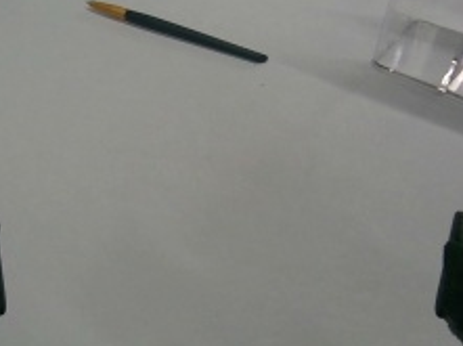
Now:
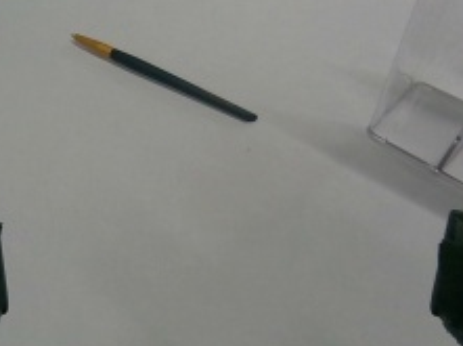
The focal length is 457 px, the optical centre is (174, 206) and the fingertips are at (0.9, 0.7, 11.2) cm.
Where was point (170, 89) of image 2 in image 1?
[183, 41]
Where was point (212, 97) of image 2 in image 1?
[223, 44]
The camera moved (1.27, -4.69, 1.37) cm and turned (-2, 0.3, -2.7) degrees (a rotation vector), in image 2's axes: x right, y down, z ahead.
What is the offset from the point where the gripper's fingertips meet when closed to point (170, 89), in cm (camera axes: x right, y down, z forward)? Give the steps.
Same point in image 1: (183, 41)
Lens distortion: small
Without the rotation = (183, 41) rotated by (2, -0.3, 2.7) degrees = (189, 23)
Parallax in y = 23 - 89 = -66 px
Pixels from centre = 23 - 206 = -183 px
Depth = (focal length * move down - pixels from centre * move ahead) / parallax = (457 * (-4.69) - (-183) * 1.37) / (-66) = (-2143.33 - (-250.71)) / (-66) = -1892.62 / (-66) = 28.7 cm
Right of the camera = (x - centre x) * depth / focal length = (170 - 174) * 28.7 / 457 = -0.3 cm
Down from the camera = (y - centre y) * depth / focal length = (89 - 206) * 28.7 / 457 = -7.3 cm
From the fingertips = (right, down, depth) - fingertips = (-0.3, -7.3, 28.7) - (0.9, 0.7, 11.2) = (-1.2, -8.0, 17.5) cm
Is that point where the fingertips would close? no
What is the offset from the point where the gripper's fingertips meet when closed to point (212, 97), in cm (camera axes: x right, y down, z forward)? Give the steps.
Same point in image 1: (223, 44)
Lens distortion: small
Without the rotation = (223, 44) rotated by (2, -0.3, 2.7) degrees = (229, 28)
Parallax in y = 28 - 97 = -69 px
Pixels from centre = 28 - 206 = -178 px
Depth = (focal length * move down - pixels from centre * move ahead) / parallax = (457 * (-4.69) - (-178) * 1.37) / (-69) = (-2143.33 - (-243.86)) / (-69) = -1899.47 / (-69) = 27.5 cm
Right of the camera = (x - centre x) * depth / focal length = (212 - 174) * 27.5 / 457 = 2.3 cm
Down from the camera = (y - centre y) * depth / focal length = (97 - 206) * 27.5 / 457 = -6.6 cm
From the fingertips = (right, down, depth) - fingertips = (2.3, -6.6, 27.5) - (0.9, 0.7, 11.2) = (1.4, -7.3, 16.3) cm
Is that point where the fingertips would close? no
